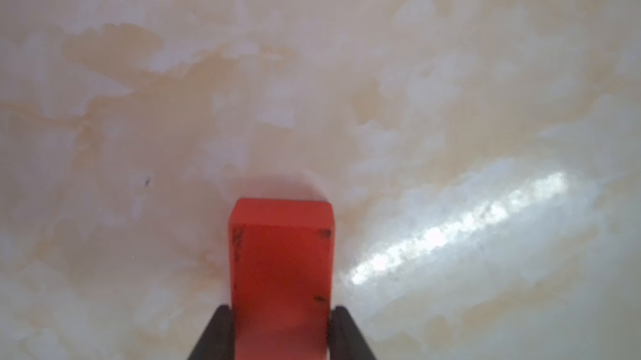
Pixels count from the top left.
(1) What's the distance from my viewpoint to the red block near x=280, y=291?
a. 1.0 centimetres
b. 8.7 centimetres
c. 2.0 centimetres
d. 4.2 centimetres
Solution: b
(2) In gripper terms, how much left/right and up/down until the tool tip points at the red block near x=280, y=291, in centimetres?
Solution: left: 0.1 centimetres; up: 1.4 centimetres
